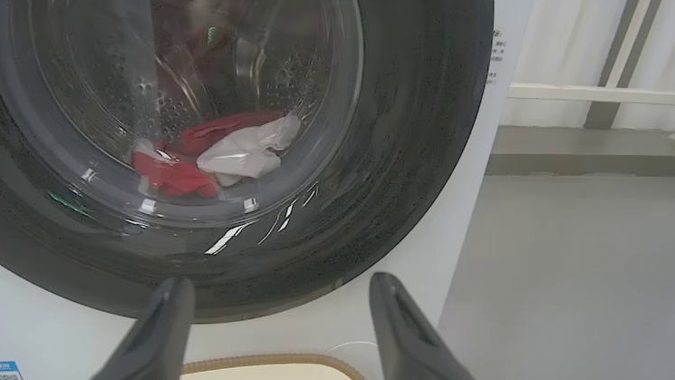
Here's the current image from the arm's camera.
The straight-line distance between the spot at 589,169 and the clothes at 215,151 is 119.6 centimeters.
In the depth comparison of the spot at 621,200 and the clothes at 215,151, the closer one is the clothes at 215,151.
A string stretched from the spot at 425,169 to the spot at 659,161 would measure 123.7 centimeters.
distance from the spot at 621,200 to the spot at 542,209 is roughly 23.2 centimeters
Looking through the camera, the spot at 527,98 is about 135.6 centimeters away.
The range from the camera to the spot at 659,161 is 130.1 centimeters.
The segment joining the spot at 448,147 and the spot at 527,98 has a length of 111.0 centimeters.
